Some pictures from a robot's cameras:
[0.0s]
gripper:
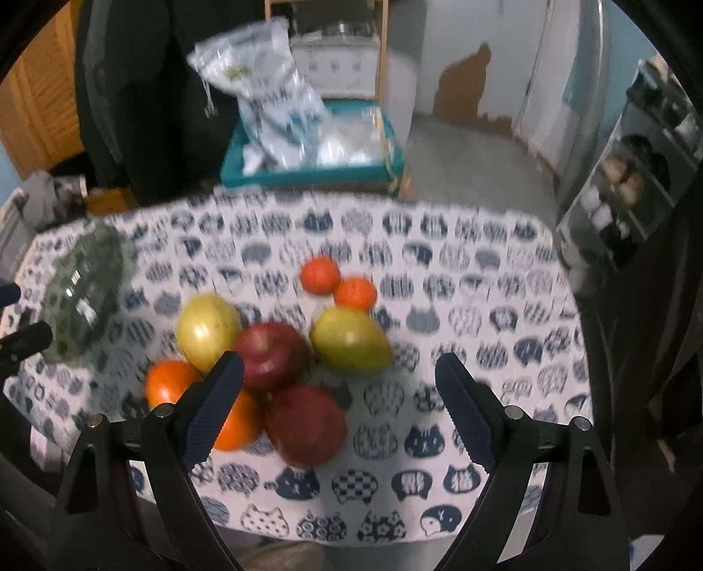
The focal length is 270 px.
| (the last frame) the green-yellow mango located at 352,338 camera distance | 23.1 cm |
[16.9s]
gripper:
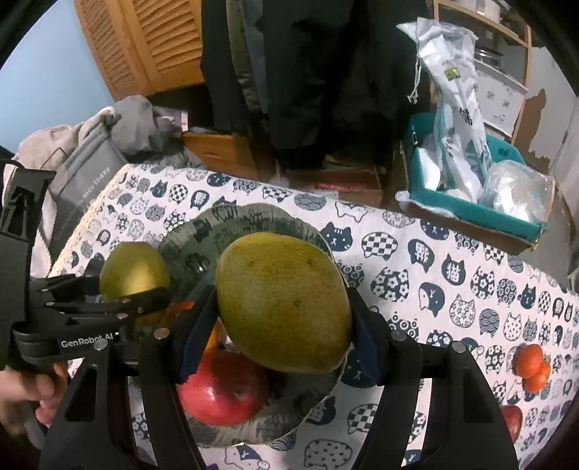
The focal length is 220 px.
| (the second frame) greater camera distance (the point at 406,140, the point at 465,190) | The point at 406,140 |
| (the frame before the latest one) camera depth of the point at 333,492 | 18.4 cm |
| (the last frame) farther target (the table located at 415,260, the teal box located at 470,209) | The teal box |
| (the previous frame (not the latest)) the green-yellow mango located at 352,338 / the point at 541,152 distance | 172.7 cm |
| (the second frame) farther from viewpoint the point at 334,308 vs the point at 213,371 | The point at 213,371 |
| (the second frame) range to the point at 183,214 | 32.1 cm |
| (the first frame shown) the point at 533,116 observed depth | 108.3 cm |
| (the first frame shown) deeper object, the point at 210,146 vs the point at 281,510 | The point at 210,146 |
